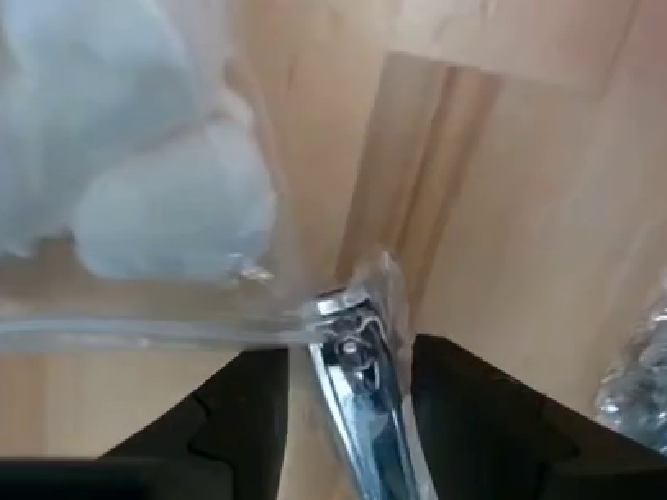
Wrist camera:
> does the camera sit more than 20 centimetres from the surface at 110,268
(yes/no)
No.
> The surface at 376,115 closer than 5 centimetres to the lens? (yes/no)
No.
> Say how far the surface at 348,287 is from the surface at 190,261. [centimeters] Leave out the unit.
3.1
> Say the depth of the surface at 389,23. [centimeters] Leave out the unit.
9.0
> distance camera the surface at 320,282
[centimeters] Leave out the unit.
10.4
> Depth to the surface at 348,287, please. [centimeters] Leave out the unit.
10.5
